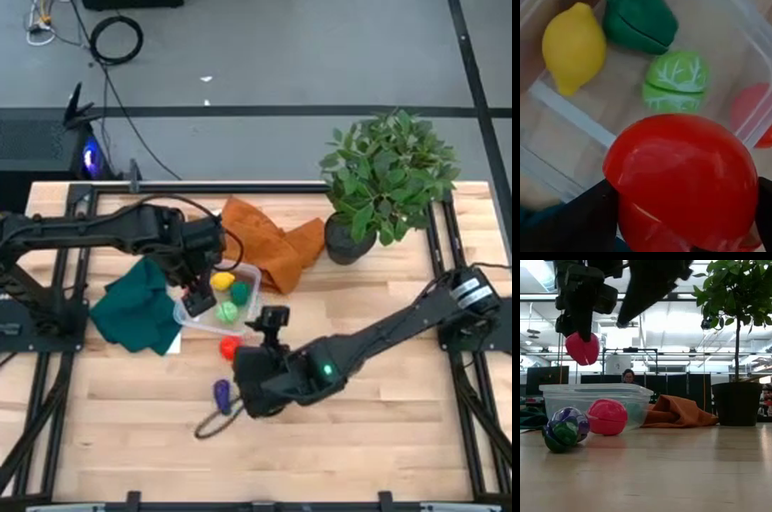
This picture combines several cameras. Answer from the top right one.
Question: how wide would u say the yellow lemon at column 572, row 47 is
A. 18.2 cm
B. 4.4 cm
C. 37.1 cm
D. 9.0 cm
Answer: B

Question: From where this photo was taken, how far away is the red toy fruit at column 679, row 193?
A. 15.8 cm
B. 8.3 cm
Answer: B

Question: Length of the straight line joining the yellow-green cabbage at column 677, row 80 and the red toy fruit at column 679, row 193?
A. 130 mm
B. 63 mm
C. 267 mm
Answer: A

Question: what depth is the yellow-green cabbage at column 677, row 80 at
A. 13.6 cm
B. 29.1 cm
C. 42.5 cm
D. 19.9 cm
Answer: D

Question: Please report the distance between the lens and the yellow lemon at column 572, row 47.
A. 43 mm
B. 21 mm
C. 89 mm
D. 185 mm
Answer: D

